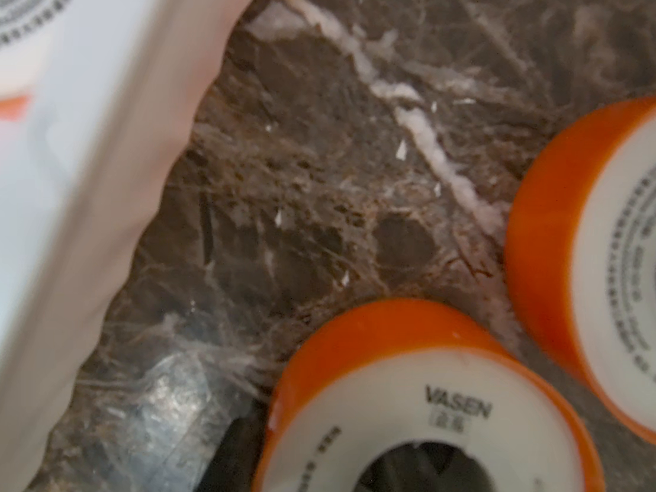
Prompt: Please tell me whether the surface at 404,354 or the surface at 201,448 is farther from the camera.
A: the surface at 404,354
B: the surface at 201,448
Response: B: the surface at 201,448

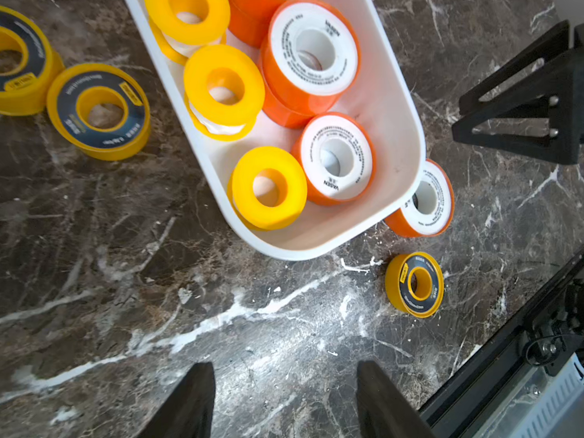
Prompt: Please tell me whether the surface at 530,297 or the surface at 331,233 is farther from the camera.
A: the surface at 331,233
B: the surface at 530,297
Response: B: the surface at 530,297

